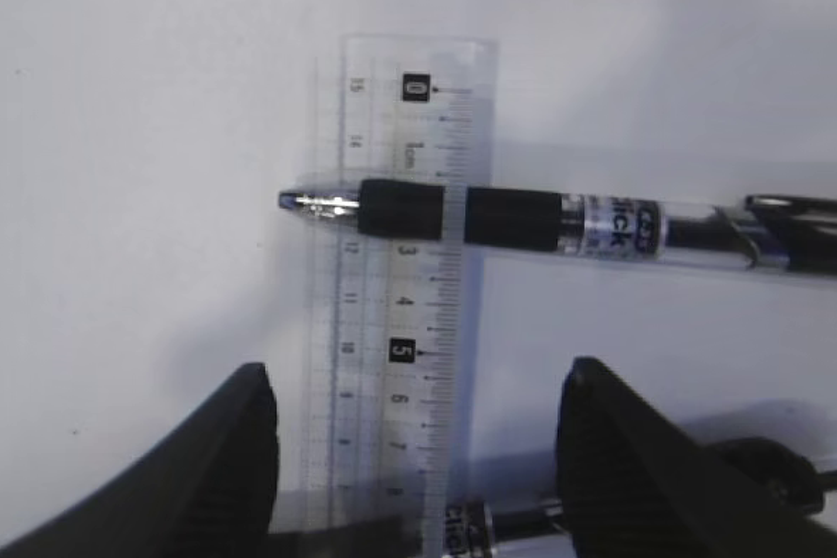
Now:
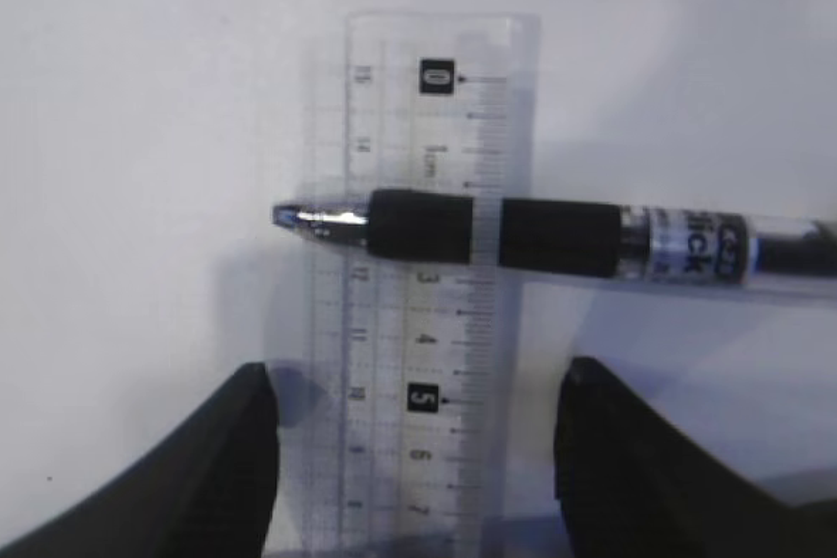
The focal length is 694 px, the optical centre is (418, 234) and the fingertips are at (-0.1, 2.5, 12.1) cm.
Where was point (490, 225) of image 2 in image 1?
[457, 207]
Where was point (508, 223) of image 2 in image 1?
[472, 207]
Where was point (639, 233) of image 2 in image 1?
[575, 215]
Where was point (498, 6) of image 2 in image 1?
[466, 29]
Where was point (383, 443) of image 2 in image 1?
[369, 389]
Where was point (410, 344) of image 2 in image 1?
[392, 305]
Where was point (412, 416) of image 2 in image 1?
[393, 366]
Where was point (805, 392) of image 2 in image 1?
[711, 348]
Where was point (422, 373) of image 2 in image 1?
[402, 329]
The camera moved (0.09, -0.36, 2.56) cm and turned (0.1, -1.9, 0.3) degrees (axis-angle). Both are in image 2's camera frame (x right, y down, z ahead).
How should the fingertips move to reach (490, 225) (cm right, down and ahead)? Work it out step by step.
Match in image 1: (457, 207)
Lens distortion: small
With the camera's turn undone = (457, 207) rotated by (-0.1, 1.9, -0.3) degrees = (480, 208)
Parallax in y = 208 - 225 = -17 px
Pixels from centre = 208 - 234 = -26 px
Depth = (focal length · move down - pixels from centre · move ahead) / parallax = (694 · (-0.36) - (-26) · 2.56) / (-17) = (-249.84 - (-66.56)) / (-17) = -183.28 / (-17) = 10.8 cm
Right of the camera = (x - centre x) · depth / focal length = (490 - 418) · 10.8 / 694 = 1.1 cm
Down from the camera = (y - centre y) · depth / focal length = (225 - 234) · 10.8 / 694 = -0.1 cm
From the fingertips = (right, down, depth) - fingertips = (1.1, -0.1, 10.8) - (-0.1, 2.5, 12.1) = (1.2, -2.6, -1.3) cm
Between the fingers? no
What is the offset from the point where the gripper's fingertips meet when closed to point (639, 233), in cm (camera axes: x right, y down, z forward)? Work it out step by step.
Match in image 1: (575, 215)
Lens distortion: small
With the camera's turn undone = (575, 215) rotated by (-0.1, 1.9, -0.3) degrees = (599, 215)
Parallax in x = 599 - 639 = -40 px
Pixels from centre = 599 - 418 = 181 px
Depth = (focal length · move right - pixels from centre · move ahead) / parallax = (694 · 0.09 - 181 · 2.56) / (-40) = (62.46 - 463.36) / (-40) = -400.9 / (-40) = 10.0 cm
Right of the camera = (x - centre x) · depth / focal length = (639 - 418) · 10.0 / 694 = 3.2 cm
Down from the camera = (y - centre y) · depth / focal length = (233 - 234) · 10.0 / 694 = 0.0 cm
From the fingertips = (right, down, depth) - fingertips = (3.2, 0.0, 10.0) - (-0.1, 2.5, 12.1) = (3.3, -2.5, -2.1) cm
Between the fingers? no
